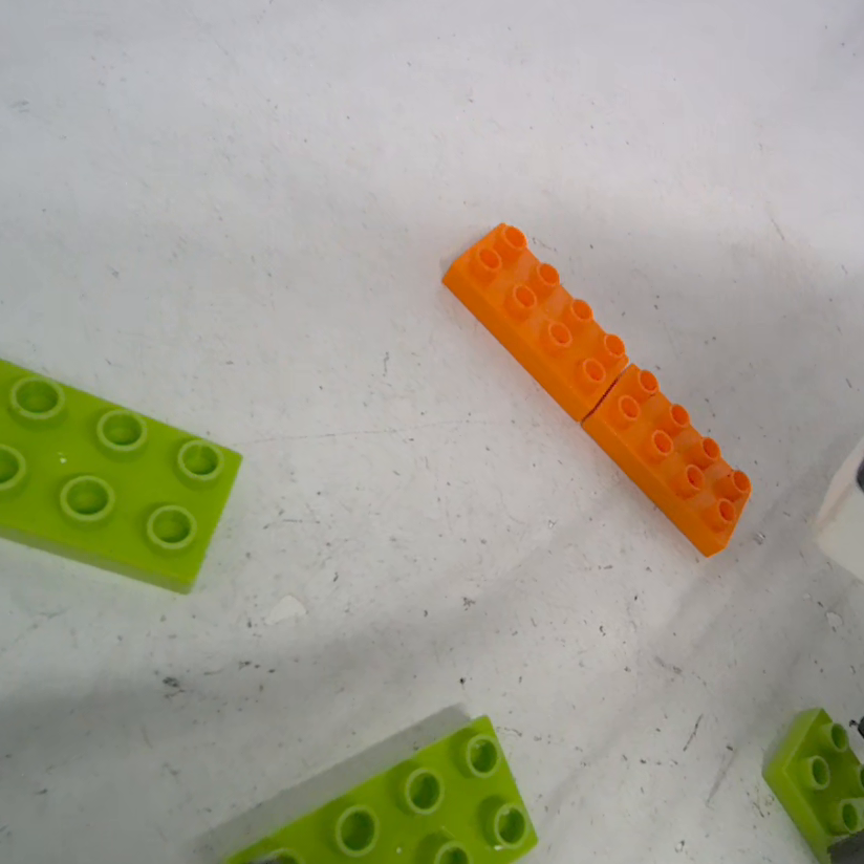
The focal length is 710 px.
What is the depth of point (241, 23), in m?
0.23
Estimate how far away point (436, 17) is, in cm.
28.1
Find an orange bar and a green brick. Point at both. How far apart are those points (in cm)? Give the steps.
Orange bar: at (503, 283), depth: about 23.3 cm
Green brick: at (824, 785), depth: about 22.2 cm
Gap across the image: about 18.1 cm
Depth gap = 23.3 - 22.2 = 1.1 cm
Distance = sqrt(gap across the image^2 + depth gap^2) = sqrt(18.1^2 + 1.1^2) = 18.1 cm
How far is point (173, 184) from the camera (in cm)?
19.2
